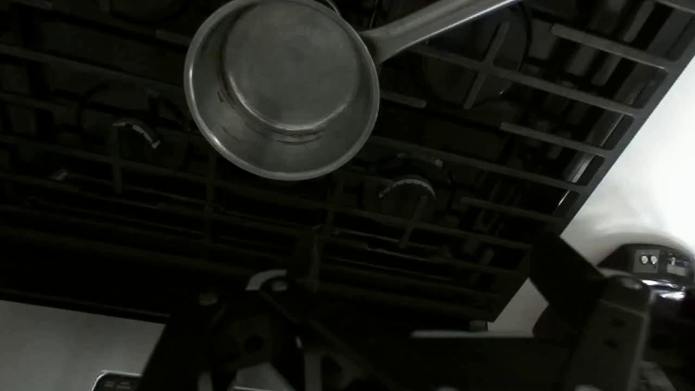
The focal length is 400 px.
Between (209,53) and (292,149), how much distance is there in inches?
4.52

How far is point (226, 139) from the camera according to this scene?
14.12 inches

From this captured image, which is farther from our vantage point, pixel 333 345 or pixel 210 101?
pixel 210 101

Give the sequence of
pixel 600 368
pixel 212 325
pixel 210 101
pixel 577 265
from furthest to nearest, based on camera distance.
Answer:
pixel 210 101 → pixel 577 265 → pixel 212 325 → pixel 600 368

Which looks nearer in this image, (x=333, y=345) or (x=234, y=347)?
(x=333, y=345)

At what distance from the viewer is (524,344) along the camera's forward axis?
0.306 feet

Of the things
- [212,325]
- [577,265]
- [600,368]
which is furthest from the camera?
[577,265]

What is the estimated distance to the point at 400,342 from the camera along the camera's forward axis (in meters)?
0.08

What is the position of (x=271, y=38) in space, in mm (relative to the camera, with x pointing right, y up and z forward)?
(-72, 146, 366)

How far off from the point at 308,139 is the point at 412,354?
34.5 centimetres

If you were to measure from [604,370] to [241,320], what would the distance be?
8.6 centimetres

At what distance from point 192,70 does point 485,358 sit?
0.30 m

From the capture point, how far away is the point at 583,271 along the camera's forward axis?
0.13m

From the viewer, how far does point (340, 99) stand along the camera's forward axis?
1.314ft

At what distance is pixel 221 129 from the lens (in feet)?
1.18

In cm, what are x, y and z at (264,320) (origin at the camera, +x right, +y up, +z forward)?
(-2.4, -3.5, 11.3)

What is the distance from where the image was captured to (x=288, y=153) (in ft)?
1.29

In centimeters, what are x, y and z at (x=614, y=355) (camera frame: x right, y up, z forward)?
(5.3, -3.2, 8.0)

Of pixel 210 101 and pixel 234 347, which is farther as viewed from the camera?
pixel 210 101

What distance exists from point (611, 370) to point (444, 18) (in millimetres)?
267

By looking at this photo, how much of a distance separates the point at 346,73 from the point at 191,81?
14.5 centimetres

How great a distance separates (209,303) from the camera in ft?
0.34

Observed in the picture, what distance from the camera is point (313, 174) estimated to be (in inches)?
14.35
